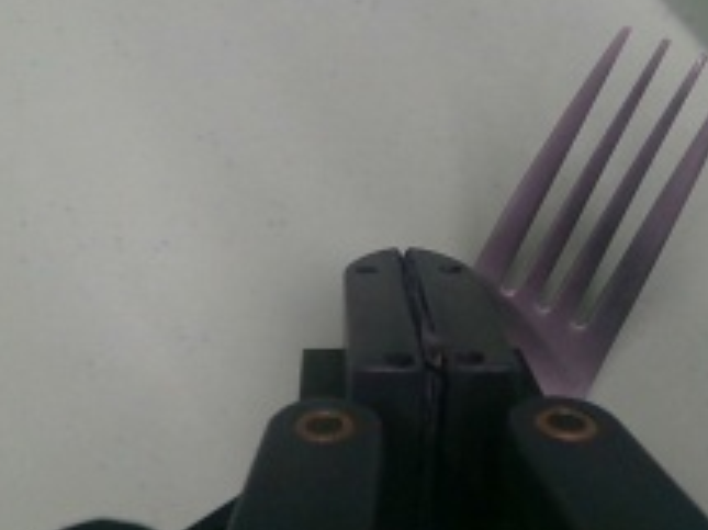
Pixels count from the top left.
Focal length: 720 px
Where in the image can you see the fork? (604, 238)
